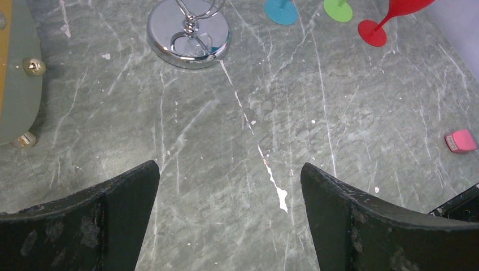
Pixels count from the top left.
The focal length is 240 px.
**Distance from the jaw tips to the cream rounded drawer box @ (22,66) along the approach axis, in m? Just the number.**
0.163

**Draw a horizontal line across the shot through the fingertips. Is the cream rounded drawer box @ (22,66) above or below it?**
above

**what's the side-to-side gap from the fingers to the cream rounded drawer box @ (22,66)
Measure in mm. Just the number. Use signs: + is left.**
+253

